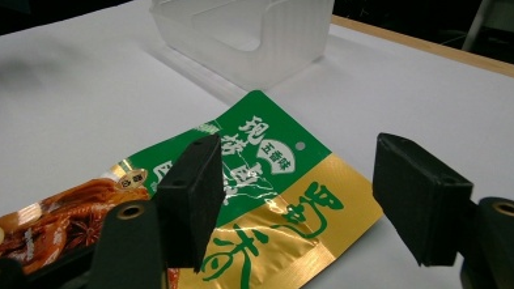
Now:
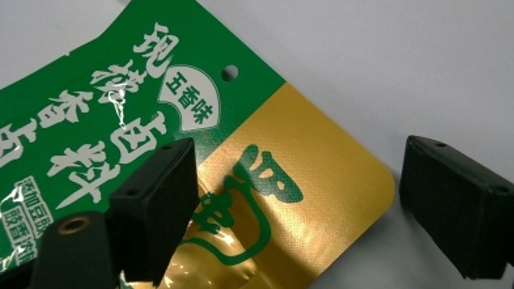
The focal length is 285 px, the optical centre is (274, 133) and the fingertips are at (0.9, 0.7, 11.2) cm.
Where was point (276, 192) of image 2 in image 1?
[329, 204]
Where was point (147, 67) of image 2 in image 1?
[248, 138]
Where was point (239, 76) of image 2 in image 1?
[306, 148]
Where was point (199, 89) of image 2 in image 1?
[282, 152]
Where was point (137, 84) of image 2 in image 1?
[242, 147]
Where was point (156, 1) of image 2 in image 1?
[253, 104]
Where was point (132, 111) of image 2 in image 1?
[240, 161]
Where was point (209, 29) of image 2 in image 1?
[287, 122]
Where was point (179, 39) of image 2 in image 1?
[269, 125]
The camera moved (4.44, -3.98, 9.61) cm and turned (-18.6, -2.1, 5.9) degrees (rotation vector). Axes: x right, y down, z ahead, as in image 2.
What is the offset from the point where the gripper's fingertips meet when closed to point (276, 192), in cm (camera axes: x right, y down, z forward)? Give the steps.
Match in image 1: (329, 204)
Lens distortion: small
Without the rotation = (329, 204) rotated by (18.6, 2.1, -5.9) degrees = (341, 104)
Disparity in y = 104 − 192 = -88 px
Pixels from centre = 104 − 133 = -29 px
Depth = (focal length × move down − pixels from centre × move ahead) / disparity = (285 × (-3.98) − (-29) × 9.61) / (-88) = (-1134.3 − (-278.69)) / (-88) = -855.61 / (-88) = 9.7 cm
Right of the camera = (x − centre x) × depth / focal length = (276 − 274) × 9.7 / 285 = 0.1 cm
Down from the camera = (y − centre y) × depth / focal length = (192 − 133) × 9.7 / 285 = 2.0 cm
From the fingertips = (right, down, depth) − fingertips = (0.1, 2.0, 9.7) − (0.9, 0.7, 11.2) = (-0.8, 1.3, -1.5) cm
Is that point where the fingertips would close? yes
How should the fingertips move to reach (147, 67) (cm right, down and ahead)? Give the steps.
Match in image 1: (248, 138)
Lens distortion: small
Without the rotation = (248, 138) rotated by (18.6, 2.1, -5.9) degrees = (253, 45)
Disparity in x = 253 − 147 = 106 px
Pixels from centre = 253 − 274 = -21 px
Depth = (focal length × move right − pixels from centre × move ahead) / disparity = (285 × 4.44 − (-21) × 9.61) / 106 = (1265.4 − (-201.81)) / 106 = 1467.21 / 106 = 13.8 cm
Right of the camera = (x − centre x) × depth / focal length = (147 − 274) × 13.8 / 285 = -6.1 cm
Down from the camera = (y − centre y) × depth / focal length = (67 − 133) × 13.8 / 285 = -3.2 cm
From the fingertips = (right, down, depth) − fingertips = (-6.1, -3.2, 13.8) − (0.9, 0.7, 11.2) = (-7.0, -3.9, 2.6) cm
Is that point where the fingertips would close? no
